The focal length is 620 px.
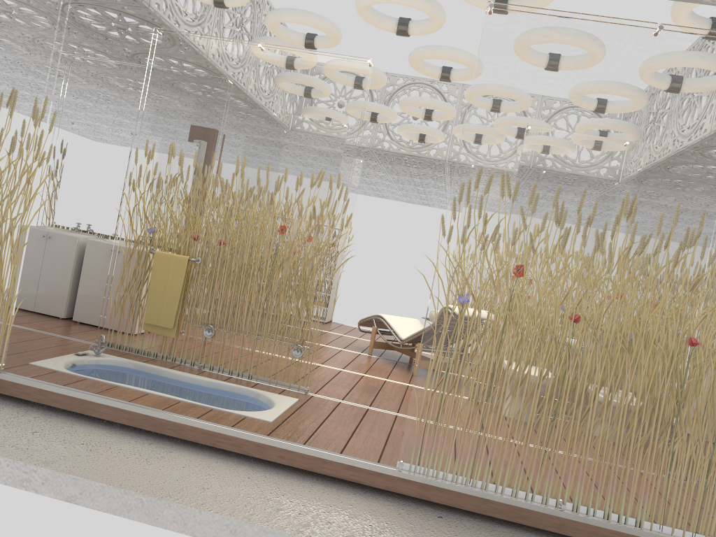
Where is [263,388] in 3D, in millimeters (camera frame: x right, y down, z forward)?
(-712, 908, 4696)

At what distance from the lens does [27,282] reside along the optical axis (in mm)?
5877

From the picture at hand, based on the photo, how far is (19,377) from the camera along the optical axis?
12.5 ft

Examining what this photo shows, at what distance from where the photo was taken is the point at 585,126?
3.27 metres

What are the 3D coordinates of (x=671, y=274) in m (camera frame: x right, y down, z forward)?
(1.62, 0.03, 3.20)

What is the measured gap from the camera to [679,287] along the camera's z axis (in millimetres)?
3192

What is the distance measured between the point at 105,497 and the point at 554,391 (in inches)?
90.7

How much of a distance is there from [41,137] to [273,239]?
173cm

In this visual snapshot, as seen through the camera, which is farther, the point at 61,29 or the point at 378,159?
the point at 378,159

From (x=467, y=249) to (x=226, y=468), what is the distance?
179 centimetres

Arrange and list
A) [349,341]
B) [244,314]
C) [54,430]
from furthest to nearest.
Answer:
[349,341] > [244,314] > [54,430]

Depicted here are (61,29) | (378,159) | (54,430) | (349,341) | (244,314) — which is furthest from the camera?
(378,159)

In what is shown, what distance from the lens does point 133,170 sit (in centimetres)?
499

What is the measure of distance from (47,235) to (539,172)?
4.66 meters

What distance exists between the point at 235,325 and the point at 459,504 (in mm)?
2274

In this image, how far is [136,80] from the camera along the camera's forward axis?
6.33 meters

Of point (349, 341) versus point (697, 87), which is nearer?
point (697, 87)

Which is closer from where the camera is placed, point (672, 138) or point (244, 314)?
point (672, 138)

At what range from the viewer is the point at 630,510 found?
322 centimetres

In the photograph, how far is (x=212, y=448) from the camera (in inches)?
145

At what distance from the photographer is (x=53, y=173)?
6.47m

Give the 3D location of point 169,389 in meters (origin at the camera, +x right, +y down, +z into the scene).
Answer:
(-1.32, 0.84, 4.33)

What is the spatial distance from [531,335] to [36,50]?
335cm
